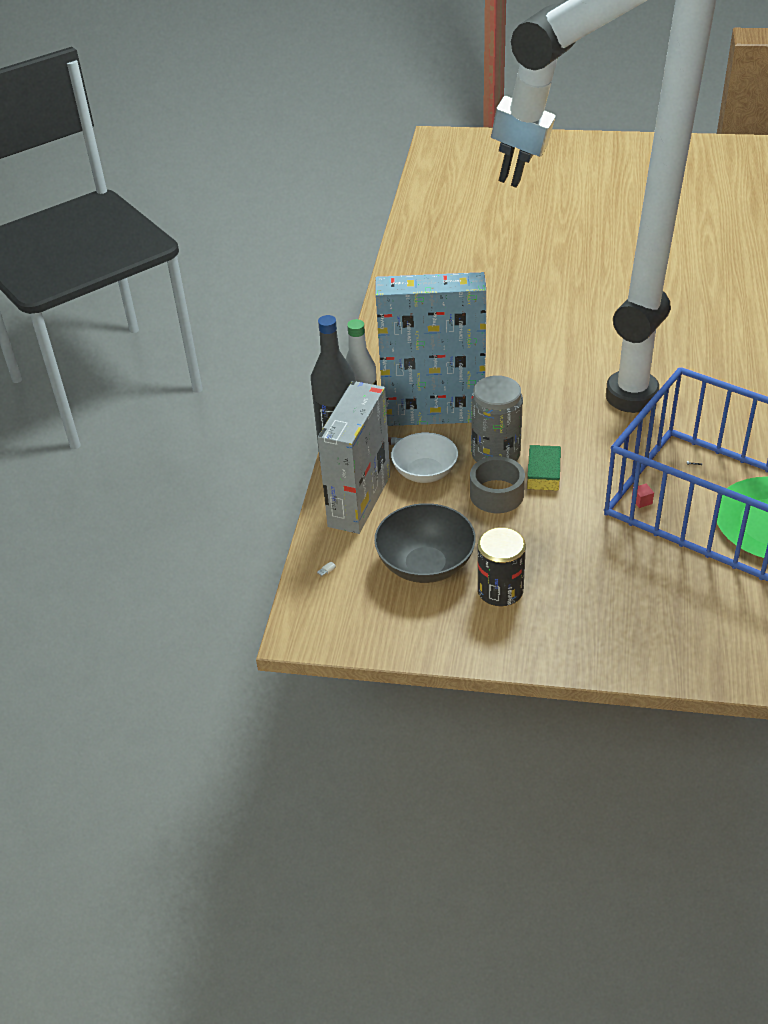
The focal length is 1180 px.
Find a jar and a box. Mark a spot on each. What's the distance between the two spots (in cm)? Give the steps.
Jar: pixel (496, 418), depth ≈ 202.3 cm
Box: pixel (431, 345), depth ≈ 208.3 cm
Offset across the image ≈ 17.3 cm
Depth offset = 208.3 − 202.3 = 6.0 cm
Total distance = √(offset across the image² + depth offset²) = √(17.3² + 6.0²) = 18.3 cm
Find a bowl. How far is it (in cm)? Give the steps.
Pixel: (424, 457)
Edge pixels: (392, 458), (456, 458)
Size in pixels = 456 − 392 = 64 px
Actual size ≈ 11.4 cm
Distance = focal length × actual size ÷ size in pixels = 1180 × 11.4 ÷ 64 = 210.2 cm
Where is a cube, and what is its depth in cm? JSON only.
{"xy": [644, 496], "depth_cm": 200.3}
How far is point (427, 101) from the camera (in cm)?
459.3
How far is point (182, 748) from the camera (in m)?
2.440
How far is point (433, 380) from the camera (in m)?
2.137
